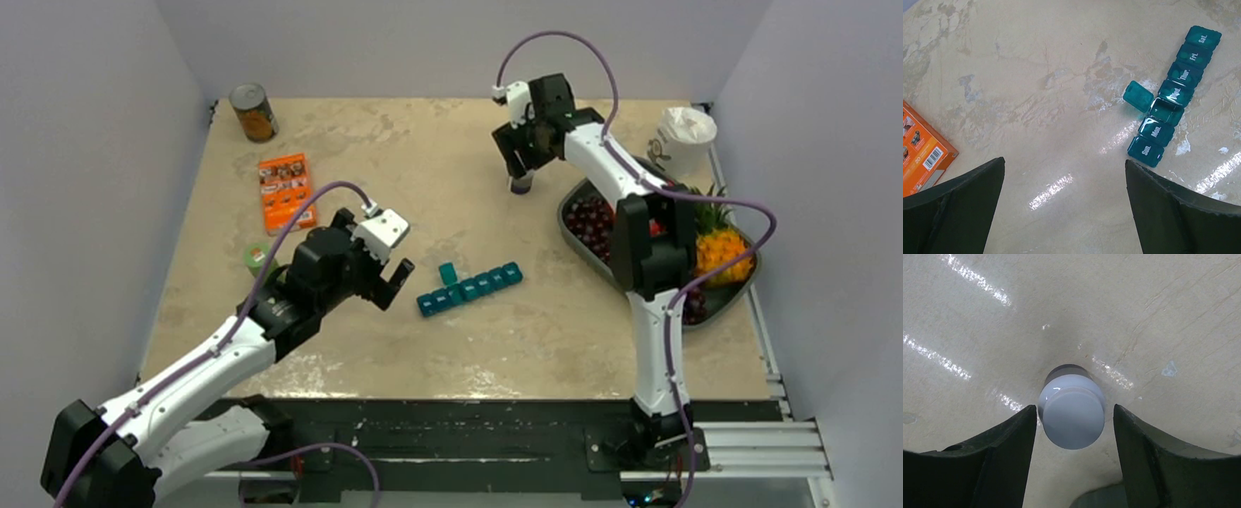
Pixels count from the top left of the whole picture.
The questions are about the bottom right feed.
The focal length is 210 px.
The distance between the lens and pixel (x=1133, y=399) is 22 centimeters.
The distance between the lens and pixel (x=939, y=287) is 19 centimeters.
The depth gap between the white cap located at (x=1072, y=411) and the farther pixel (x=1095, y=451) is 10 centimeters.
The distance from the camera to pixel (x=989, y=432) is 9 centimeters.
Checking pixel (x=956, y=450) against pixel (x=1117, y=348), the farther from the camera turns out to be pixel (x=1117, y=348).
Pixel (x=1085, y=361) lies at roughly 21 centimeters from the camera.
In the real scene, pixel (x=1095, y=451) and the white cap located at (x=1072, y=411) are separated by 12 centimeters, point to point.
